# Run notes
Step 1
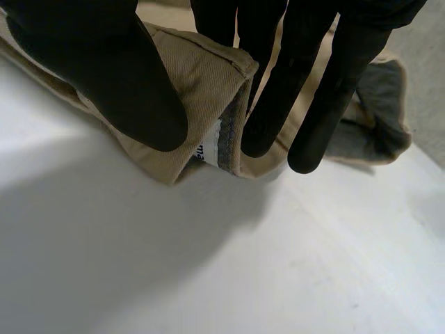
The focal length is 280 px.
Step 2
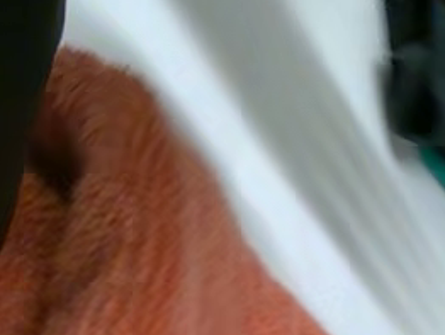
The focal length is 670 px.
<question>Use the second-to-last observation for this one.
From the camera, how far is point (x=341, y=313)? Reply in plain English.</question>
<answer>Point (x=341, y=313) sits about 0.143 m away.</answer>
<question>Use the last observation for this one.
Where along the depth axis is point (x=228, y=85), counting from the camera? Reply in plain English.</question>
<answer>Around 0.306 m.</answer>
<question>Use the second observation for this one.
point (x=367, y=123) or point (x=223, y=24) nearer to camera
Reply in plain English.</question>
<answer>Going with point (x=223, y=24).</answer>
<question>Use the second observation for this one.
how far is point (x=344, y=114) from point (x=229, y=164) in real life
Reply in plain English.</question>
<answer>Estimated: 0.131 m.</answer>
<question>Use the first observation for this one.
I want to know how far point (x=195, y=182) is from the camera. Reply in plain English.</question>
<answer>Estimated at 0.146 m.</answer>
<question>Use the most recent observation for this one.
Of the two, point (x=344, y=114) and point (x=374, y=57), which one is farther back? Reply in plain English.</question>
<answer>Point (x=374, y=57) is deeper.</answer>
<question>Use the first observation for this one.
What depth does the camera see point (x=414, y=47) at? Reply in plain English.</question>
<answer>Point (x=414, y=47) sits about 0.551 m away.</answer>
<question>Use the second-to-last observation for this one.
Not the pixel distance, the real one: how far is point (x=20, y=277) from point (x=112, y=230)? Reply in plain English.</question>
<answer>~0.031 m</answer>
